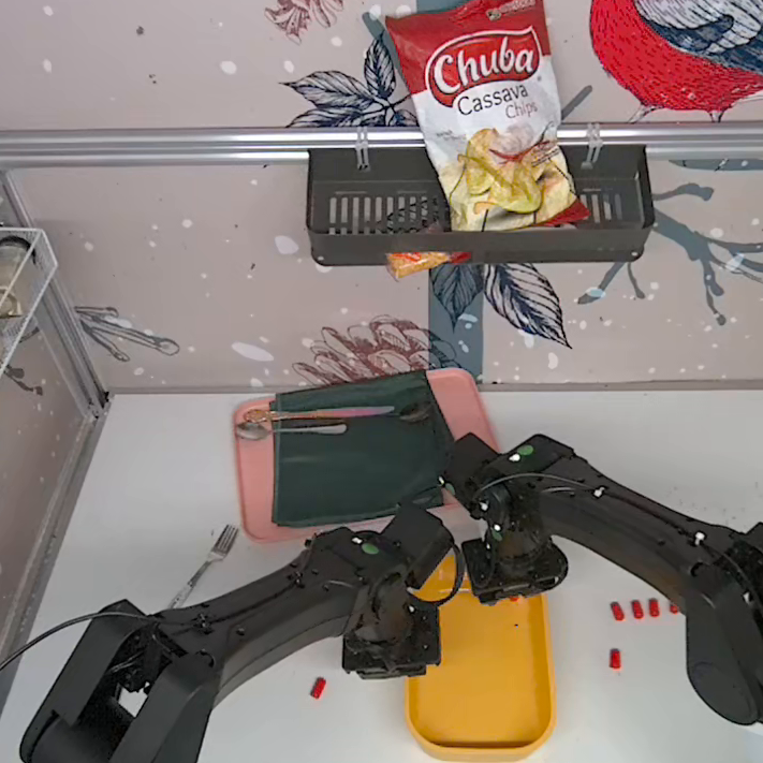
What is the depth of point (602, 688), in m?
0.922
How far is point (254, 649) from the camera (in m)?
0.528
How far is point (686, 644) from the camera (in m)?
0.589
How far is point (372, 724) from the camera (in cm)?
90.3
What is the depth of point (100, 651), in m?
0.485
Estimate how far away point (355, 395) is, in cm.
122.4
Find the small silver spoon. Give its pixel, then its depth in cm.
(249, 428), 116.6 cm
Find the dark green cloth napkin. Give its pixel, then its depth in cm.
(312, 472), 112.2 cm
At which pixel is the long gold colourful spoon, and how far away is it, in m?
(257, 411), 1.207 m
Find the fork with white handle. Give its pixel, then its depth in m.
(222, 545), 1.052 m
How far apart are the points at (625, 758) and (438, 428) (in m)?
0.527
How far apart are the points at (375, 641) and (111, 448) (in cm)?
63.2
